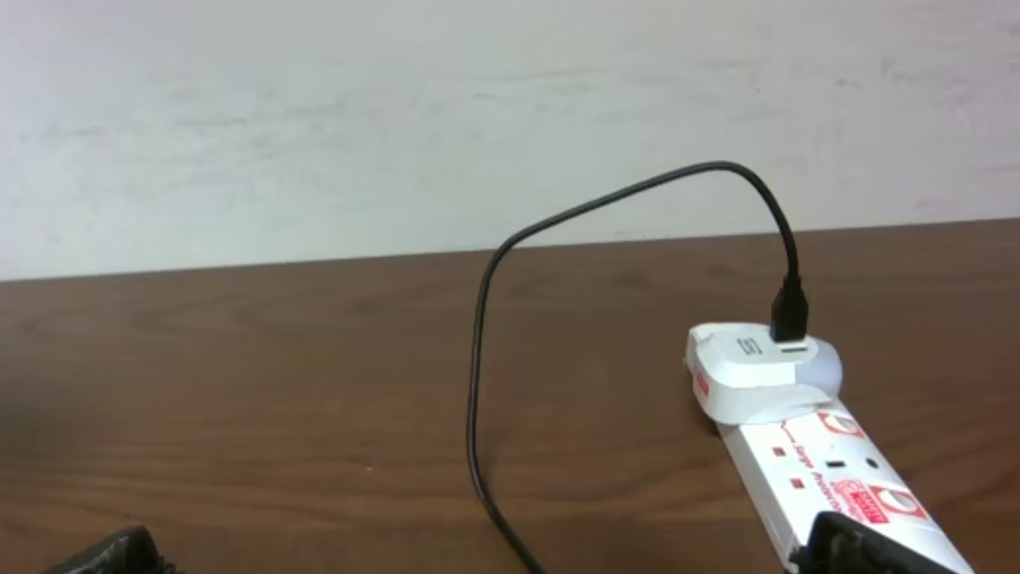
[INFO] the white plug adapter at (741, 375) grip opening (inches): 2.0
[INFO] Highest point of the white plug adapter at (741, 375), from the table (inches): 2.3
